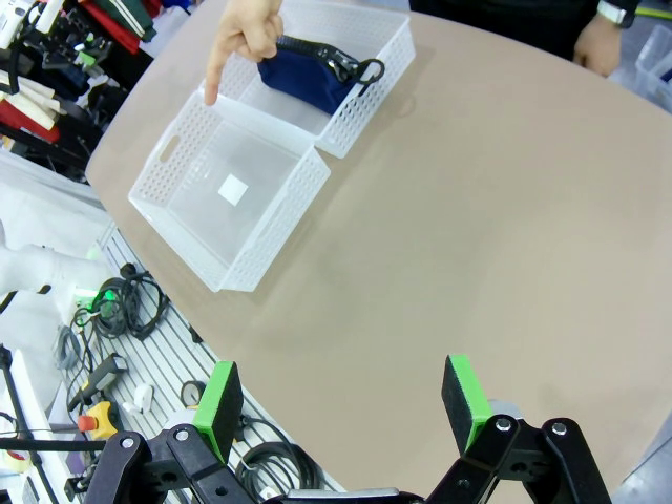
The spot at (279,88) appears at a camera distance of 56.3 cm.
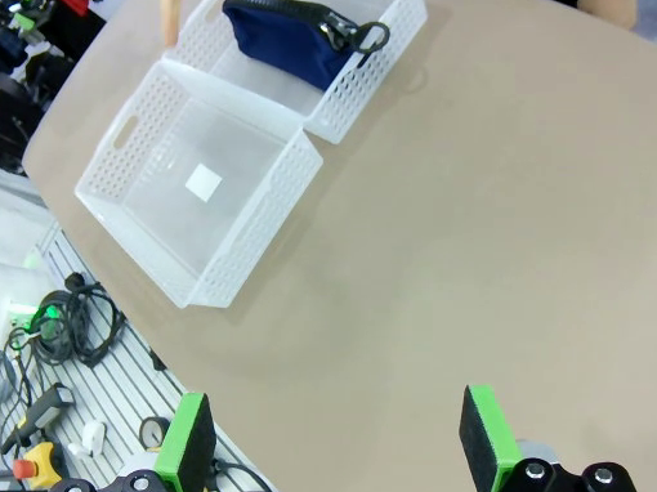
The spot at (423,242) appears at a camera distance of 42.6 cm.
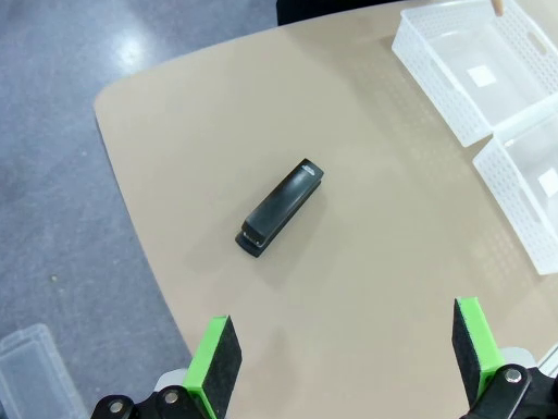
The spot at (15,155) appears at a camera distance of 137.7 cm.
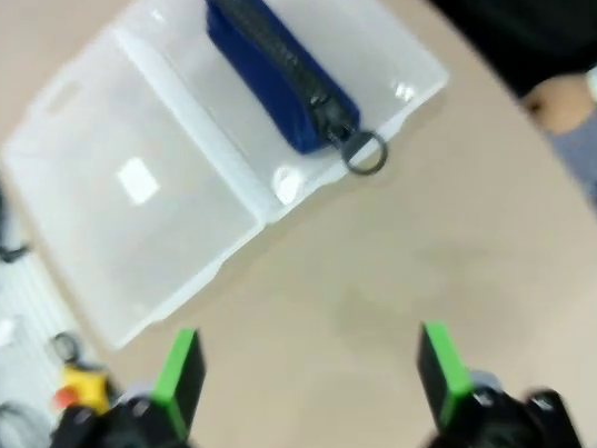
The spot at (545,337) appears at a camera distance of 38.6 cm.
